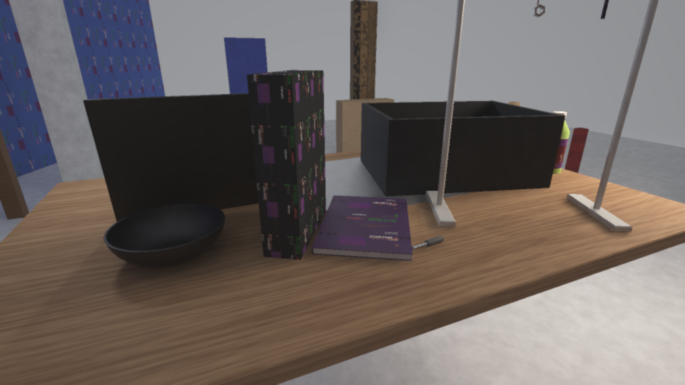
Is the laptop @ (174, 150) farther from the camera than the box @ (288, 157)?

Yes

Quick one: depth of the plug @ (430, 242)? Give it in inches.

The camera is 22.5 inches from the plug @ (430, 242).

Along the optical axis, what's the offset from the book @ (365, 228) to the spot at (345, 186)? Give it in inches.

Close to 9.3 inches.

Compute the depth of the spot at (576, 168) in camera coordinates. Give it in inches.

Somewhere near 97.2 inches.

